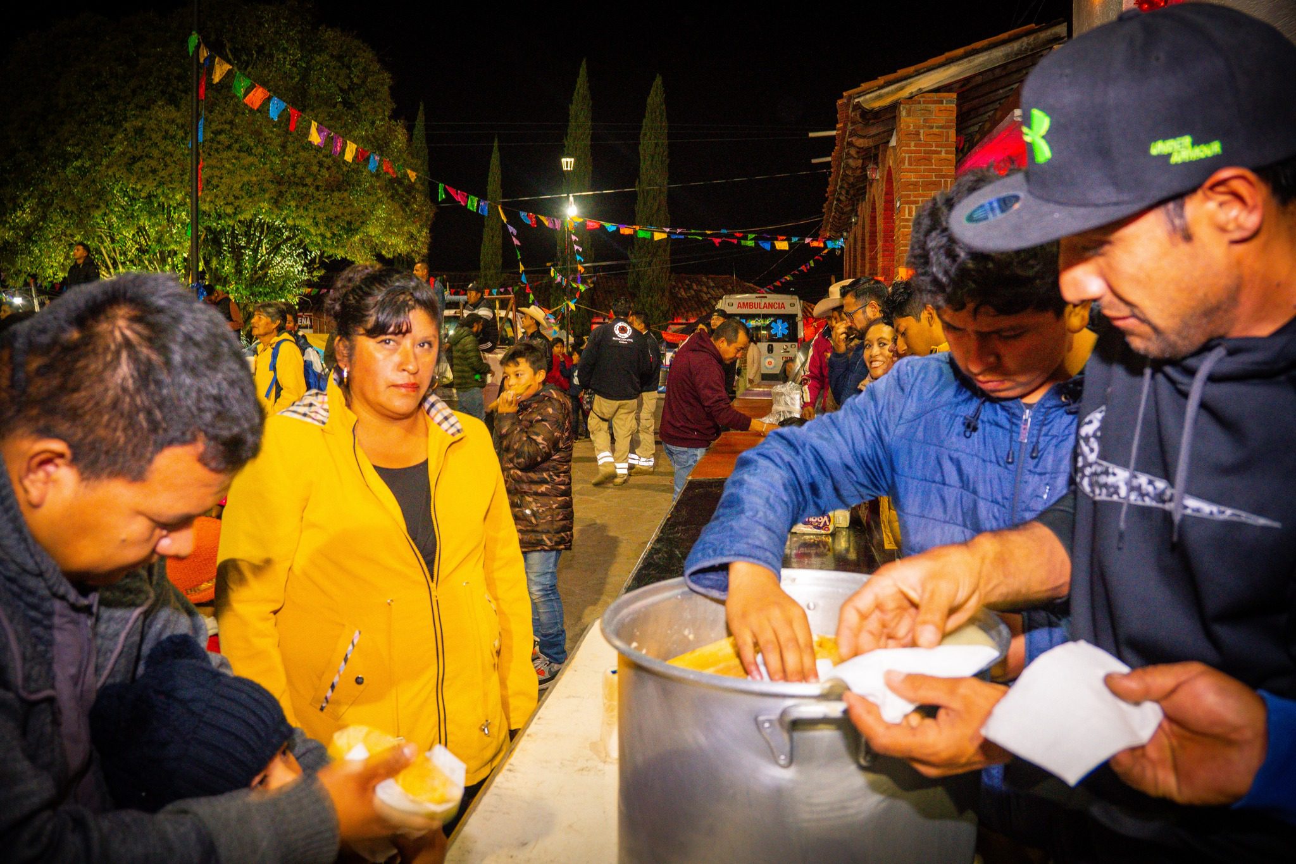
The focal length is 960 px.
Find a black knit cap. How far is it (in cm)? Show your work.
Position in the image: (183, 730)
Edges: (95, 745), (281, 711)
Size in pixels = sqrt((281 - 95)^2 + (745 - 711)^2) = 189 px
Physical size: about 18.2 cm
Distance = focal length * physical size / size in pixels = 960 * 18.2 / 189 = 92.4 cm
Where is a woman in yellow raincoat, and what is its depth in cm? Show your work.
Position in the image: (380, 548)
Edges: (348, 272), (462, 809)
Size in pixels = sqrt((462 - 348)^2 + (809 - 272)^2) = 549 px
Physical size: about 91.7 cm
Distance = focal length * physical size / size in pixels = 960 * 91.7 / 549 = 160.3 cm
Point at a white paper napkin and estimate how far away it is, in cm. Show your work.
Position in the image: (1069, 713)
Edges: (986, 720), (1160, 707)
Size in pixels = sqrt((1160 - 986)^2 + (720 - 707)^2) = 174 px
Physical size: about 14.0 cm
Distance = focal length * physical size / size in pixels = 960 * 14.0 / 174 = 77.2 cm
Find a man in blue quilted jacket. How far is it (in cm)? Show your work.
Position in the image: (914, 440)
Edges: (731, 631), (1054, 246)
Size in pixels = sqrt((1054 - 731)^2 + (631 - 246)^2) = 503 px
Physical size: about 61.5 cm
Distance = focal length * physical size / size in pixels = 960 * 61.5 / 503 = 117.4 cm
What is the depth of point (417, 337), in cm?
174.9
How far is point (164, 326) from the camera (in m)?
0.815
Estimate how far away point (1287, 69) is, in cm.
77.8
